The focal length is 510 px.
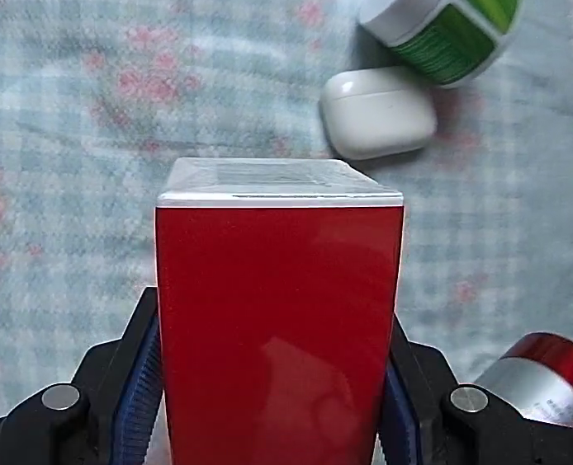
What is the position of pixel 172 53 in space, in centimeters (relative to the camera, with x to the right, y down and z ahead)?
(-5.2, -8.1, 21.7)

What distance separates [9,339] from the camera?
0.205 metres

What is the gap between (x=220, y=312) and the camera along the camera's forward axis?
8.6 cm

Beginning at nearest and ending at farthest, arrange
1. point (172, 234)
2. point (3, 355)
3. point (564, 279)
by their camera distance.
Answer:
point (172, 234), point (3, 355), point (564, 279)

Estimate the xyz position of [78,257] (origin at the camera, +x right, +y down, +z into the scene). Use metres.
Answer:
(-0.093, 0.013, 0.214)

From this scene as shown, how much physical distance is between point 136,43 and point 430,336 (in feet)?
0.713

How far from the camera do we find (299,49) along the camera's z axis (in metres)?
0.237

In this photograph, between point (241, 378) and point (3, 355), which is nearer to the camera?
point (241, 378)

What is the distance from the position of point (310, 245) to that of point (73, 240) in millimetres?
162

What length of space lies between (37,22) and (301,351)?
19.6 cm

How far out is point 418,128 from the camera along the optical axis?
24.3 centimetres

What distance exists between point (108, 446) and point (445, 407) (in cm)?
5.6

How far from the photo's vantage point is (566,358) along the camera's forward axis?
15.8cm

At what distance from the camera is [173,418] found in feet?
0.295

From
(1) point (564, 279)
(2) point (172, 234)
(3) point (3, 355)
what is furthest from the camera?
(1) point (564, 279)

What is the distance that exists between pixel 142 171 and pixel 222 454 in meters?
0.155

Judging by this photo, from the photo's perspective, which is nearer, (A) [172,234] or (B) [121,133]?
(A) [172,234]

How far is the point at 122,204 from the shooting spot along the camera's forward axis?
0.219 meters

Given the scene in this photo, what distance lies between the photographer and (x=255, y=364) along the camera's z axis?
8.9 centimetres

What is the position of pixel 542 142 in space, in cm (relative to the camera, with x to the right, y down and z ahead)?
(16.5, -5.4, 29.3)

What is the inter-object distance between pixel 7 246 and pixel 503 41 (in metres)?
0.243

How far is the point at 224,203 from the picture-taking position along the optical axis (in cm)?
8.1
